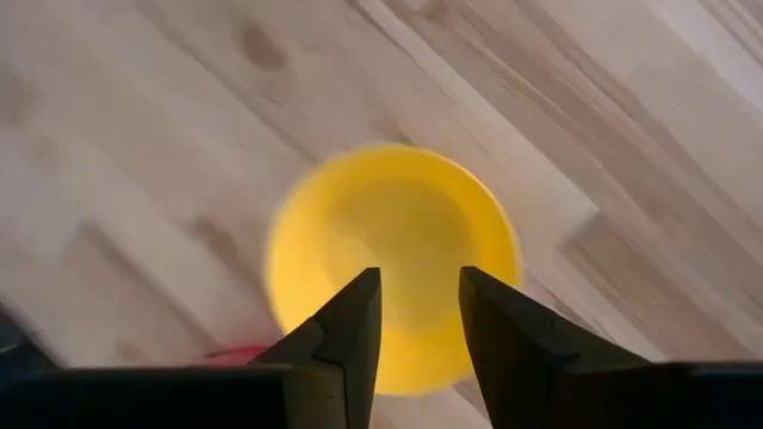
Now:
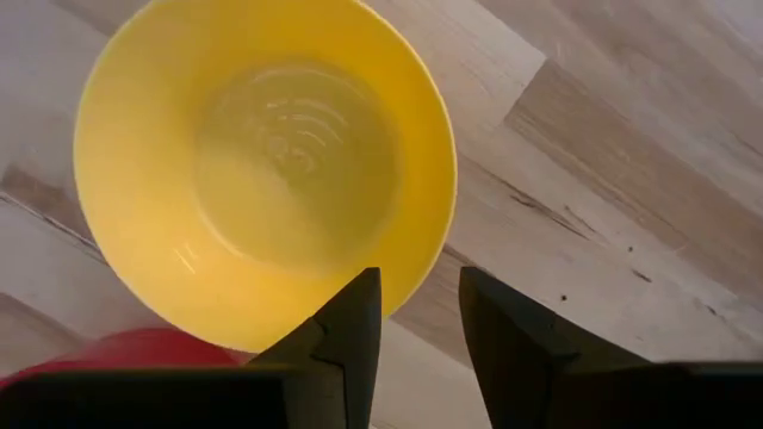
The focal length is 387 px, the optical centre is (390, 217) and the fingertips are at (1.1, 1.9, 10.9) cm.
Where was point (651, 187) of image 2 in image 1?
[661, 312]
